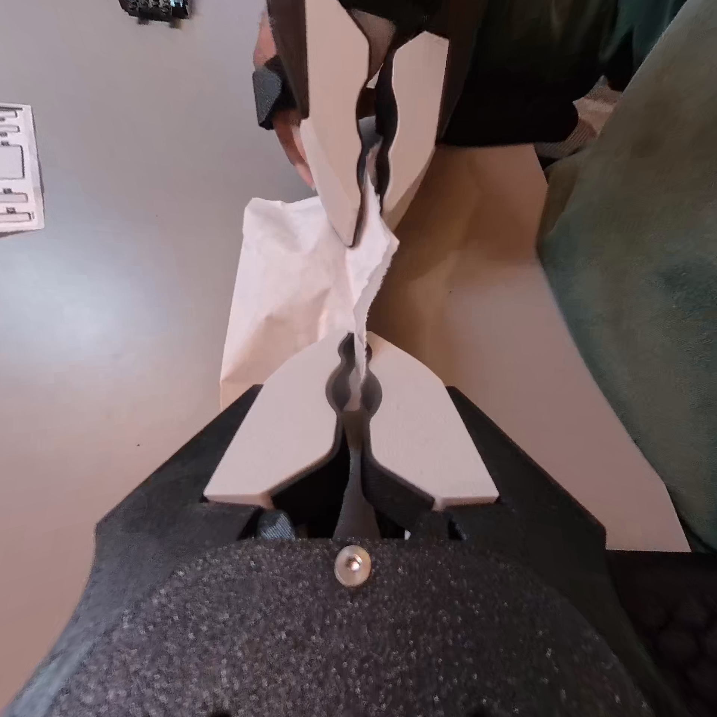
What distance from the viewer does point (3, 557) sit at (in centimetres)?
11.7

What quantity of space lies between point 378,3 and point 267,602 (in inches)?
8.20

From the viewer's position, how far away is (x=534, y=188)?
0.253 meters

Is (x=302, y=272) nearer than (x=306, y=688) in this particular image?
No

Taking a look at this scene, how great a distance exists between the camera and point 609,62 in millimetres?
258

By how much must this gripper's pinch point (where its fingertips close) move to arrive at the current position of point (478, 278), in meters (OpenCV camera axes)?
(0.084, -0.046, 0.065)

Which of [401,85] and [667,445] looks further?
[667,445]

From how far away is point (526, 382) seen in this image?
184 millimetres

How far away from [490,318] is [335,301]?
4.33 inches

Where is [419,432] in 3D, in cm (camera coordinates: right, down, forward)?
(1.6, 1.9, 7.9)

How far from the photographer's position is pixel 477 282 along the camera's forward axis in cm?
20.7

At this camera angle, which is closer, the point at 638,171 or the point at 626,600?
the point at 626,600

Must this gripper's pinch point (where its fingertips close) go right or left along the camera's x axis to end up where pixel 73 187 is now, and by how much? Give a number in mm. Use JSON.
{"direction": "left", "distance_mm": 173}

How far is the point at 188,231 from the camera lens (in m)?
0.186

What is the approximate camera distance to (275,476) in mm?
67

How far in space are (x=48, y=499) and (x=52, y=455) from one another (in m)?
0.018

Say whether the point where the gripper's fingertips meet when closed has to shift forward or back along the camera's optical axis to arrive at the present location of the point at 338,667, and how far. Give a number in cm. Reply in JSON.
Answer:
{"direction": "back", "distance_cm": 10.4}

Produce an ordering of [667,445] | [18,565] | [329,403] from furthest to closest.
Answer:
[667,445] > [18,565] > [329,403]

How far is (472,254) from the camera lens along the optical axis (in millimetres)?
216

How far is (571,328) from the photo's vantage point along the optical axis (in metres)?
0.204

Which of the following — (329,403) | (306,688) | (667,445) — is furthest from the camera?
(667,445)

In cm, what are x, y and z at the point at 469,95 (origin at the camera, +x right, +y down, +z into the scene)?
(9.1, -21.7, 24.8)

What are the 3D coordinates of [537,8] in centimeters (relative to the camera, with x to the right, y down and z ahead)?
(13.0, -25.4, 21.9)

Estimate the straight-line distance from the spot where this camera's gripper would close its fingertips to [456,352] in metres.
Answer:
0.074

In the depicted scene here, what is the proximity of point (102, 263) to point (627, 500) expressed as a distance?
0.320m

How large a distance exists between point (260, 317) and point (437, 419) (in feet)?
0.335

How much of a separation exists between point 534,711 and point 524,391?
0.167m
